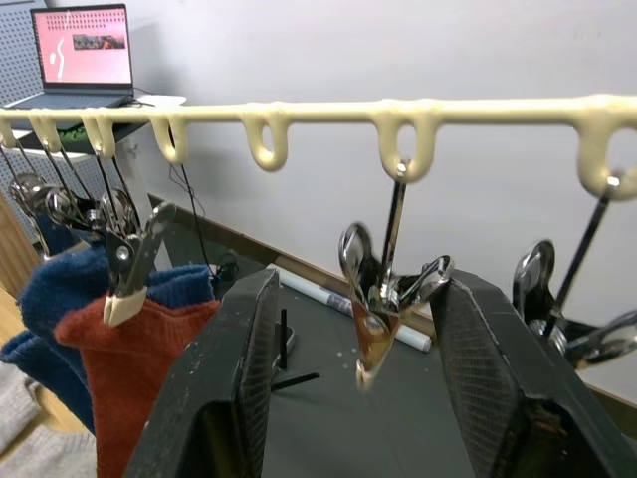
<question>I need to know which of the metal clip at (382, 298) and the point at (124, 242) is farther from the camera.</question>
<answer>the point at (124, 242)</answer>
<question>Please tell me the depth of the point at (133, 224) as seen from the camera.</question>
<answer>6.7 inches</answer>
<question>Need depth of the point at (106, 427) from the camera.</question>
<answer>7.9 inches</answer>
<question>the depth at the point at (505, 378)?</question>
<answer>2.5 inches</answer>
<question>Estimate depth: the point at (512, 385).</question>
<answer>2.4 inches</answer>
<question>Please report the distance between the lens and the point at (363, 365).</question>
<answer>5.2 inches</answer>
